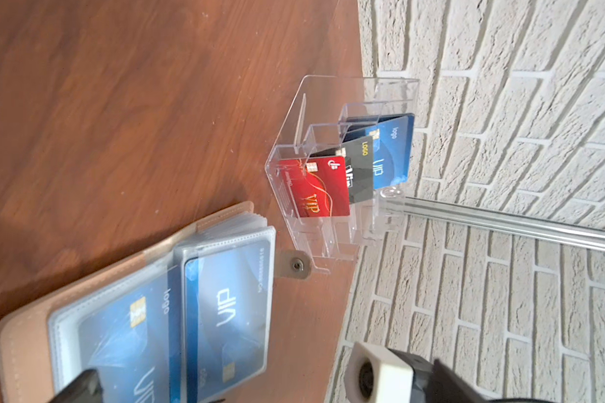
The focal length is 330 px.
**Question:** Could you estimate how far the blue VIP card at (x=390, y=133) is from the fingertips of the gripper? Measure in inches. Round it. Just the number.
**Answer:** 9

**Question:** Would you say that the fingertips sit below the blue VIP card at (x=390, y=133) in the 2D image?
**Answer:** Yes

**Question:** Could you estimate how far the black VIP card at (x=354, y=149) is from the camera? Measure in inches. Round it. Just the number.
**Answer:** 11

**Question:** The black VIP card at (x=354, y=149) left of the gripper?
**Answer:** No

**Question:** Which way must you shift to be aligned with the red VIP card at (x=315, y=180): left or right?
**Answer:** right

